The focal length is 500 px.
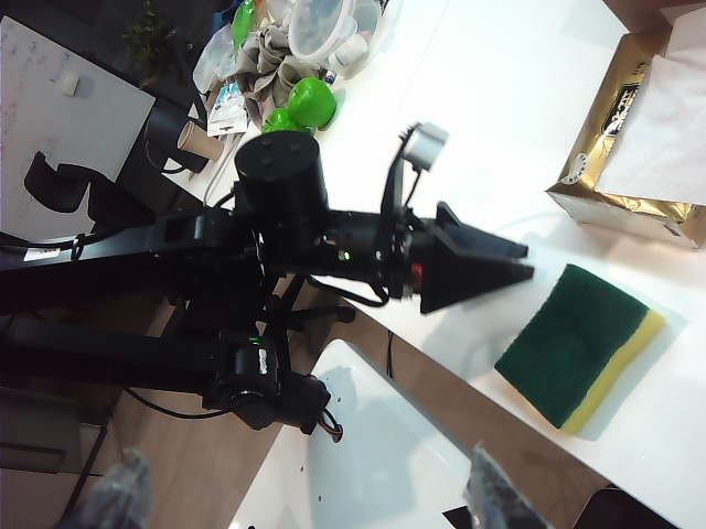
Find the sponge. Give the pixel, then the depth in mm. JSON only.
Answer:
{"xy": [573, 343], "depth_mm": 363}

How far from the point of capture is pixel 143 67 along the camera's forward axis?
63.44 inches

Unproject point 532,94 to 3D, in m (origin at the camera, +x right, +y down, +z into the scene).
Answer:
(0.177, -0.173, 0.516)

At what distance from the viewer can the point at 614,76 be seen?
1.212 ft

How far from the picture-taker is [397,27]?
80.3 centimetres

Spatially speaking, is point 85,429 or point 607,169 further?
point 85,429

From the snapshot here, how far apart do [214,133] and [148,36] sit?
1.565ft

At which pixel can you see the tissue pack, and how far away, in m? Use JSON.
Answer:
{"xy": [630, 144], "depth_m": 0.339}

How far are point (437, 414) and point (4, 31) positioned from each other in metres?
3.284

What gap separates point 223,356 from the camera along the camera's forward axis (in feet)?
1.711

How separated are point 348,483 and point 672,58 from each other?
46.7 centimetres

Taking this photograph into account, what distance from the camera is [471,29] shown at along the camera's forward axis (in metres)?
0.640

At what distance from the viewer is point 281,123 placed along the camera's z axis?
887mm

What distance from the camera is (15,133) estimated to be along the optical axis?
10.075ft

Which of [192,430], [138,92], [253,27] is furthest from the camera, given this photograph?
[138,92]

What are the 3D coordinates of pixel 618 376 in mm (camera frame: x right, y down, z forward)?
(181, 79, 353)

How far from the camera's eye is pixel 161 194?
3.538 m

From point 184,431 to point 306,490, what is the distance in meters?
2.603

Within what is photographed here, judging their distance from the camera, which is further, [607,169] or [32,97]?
[32,97]
